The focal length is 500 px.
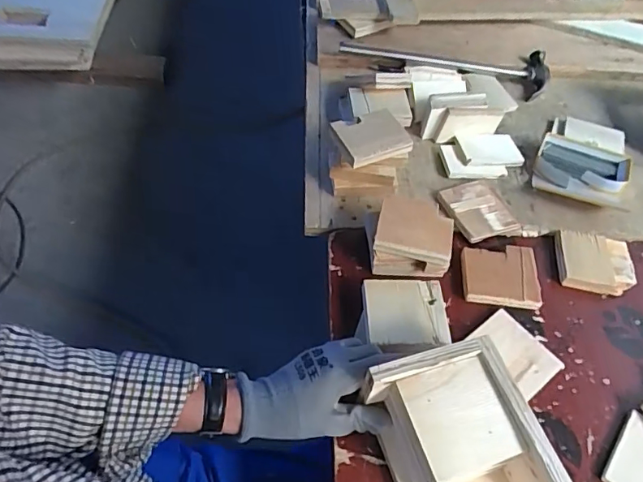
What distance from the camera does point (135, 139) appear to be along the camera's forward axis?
147.1cm

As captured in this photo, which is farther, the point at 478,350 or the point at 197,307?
the point at 197,307

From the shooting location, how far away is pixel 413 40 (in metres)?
0.880

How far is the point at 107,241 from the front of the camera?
1400mm

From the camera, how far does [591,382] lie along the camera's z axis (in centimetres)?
55.6

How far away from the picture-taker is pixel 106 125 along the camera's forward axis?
1.454 metres

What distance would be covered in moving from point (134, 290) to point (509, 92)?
1.087 metres

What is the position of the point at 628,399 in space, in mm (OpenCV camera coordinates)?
(338, 175, 546)

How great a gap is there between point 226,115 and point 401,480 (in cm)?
128.2

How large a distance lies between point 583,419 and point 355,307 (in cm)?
27.7

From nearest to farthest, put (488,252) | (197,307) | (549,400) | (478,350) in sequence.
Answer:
(478,350)
(549,400)
(488,252)
(197,307)

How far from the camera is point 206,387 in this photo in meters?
0.454

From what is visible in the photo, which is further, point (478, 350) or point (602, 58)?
point (602, 58)

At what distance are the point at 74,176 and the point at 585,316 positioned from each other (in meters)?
1.277

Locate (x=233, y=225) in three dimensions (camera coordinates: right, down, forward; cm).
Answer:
(-26.4, -4.7, 148.5)

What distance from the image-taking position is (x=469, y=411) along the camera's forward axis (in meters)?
0.443

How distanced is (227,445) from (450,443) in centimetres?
30.4

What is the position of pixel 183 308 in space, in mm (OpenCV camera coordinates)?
(-395, 194, 1422)

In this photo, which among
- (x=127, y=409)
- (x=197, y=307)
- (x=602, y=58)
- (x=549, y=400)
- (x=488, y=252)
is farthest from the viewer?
(x=197, y=307)

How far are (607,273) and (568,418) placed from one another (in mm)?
195

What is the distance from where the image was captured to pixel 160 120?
4.818 ft

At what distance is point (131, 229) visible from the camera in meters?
1.418

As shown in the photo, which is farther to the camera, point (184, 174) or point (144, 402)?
point (184, 174)
